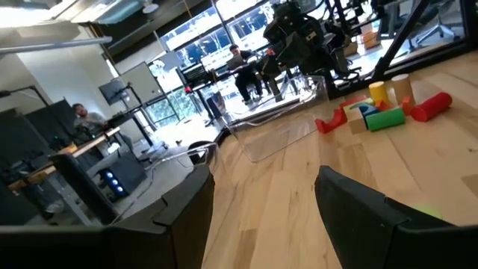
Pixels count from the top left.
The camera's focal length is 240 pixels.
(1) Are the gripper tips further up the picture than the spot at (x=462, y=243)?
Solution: Yes.
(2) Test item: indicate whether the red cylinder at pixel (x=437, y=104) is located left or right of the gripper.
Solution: Going by the photo, right.
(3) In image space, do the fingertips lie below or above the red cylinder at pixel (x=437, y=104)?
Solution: In the photo, the fingertips are below the red cylinder at pixel (x=437, y=104).
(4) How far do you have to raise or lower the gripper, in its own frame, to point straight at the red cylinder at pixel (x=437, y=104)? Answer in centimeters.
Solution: Move the gripper 2.8 cm down.
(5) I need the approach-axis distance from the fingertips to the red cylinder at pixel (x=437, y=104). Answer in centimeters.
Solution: Close to 29.2 cm.
